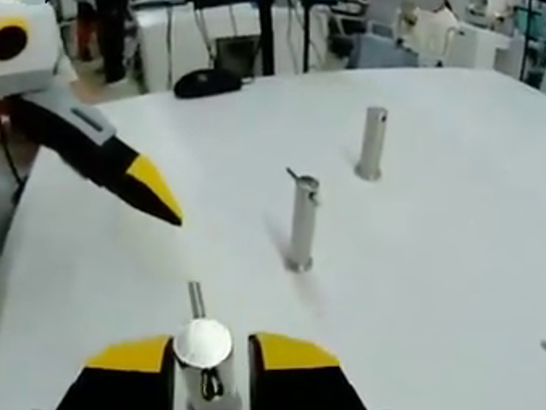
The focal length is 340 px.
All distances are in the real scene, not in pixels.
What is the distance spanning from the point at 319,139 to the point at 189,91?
0.768ft

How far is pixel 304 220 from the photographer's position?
0.20 meters

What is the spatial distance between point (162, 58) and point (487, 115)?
6.347ft

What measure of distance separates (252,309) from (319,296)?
0.04 meters

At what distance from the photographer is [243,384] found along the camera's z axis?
15.3cm

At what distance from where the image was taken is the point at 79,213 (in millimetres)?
258

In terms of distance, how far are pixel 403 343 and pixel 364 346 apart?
0.02 metres

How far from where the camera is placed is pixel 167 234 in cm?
24.4

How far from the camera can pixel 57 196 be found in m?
0.28

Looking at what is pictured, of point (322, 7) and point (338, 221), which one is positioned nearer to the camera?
point (338, 221)

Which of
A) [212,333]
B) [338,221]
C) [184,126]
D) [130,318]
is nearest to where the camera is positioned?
[212,333]

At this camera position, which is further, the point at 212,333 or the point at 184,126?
the point at 184,126

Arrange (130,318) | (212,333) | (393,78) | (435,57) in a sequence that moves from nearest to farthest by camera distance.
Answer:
(212,333) → (130,318) → (393,78) → (435,57)

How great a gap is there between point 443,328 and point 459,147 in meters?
0.28

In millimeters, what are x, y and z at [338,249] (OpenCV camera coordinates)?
(47, 31, 238)

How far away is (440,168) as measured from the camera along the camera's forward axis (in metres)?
0.34

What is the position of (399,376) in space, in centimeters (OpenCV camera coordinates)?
(7.1, 9.0, 15.7)

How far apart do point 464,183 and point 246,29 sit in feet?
6.03

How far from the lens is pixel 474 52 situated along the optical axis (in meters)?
2.52

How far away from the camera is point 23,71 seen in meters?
0.14

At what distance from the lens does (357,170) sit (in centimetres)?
32.9

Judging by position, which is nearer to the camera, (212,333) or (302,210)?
(212,333)

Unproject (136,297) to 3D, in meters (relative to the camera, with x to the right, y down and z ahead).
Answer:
(-0.081, 0.058, 0.193)
